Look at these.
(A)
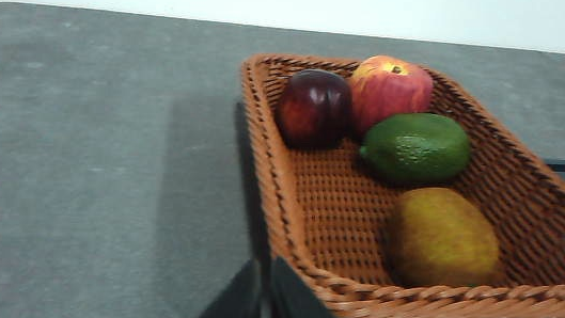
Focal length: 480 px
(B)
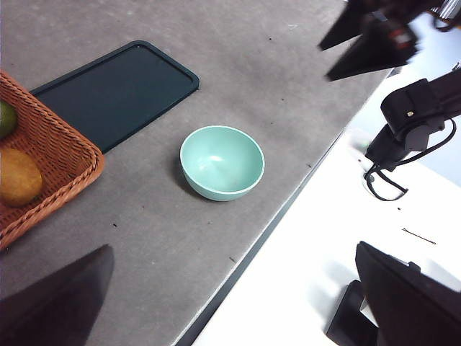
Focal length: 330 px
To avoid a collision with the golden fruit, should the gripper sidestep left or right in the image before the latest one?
Left

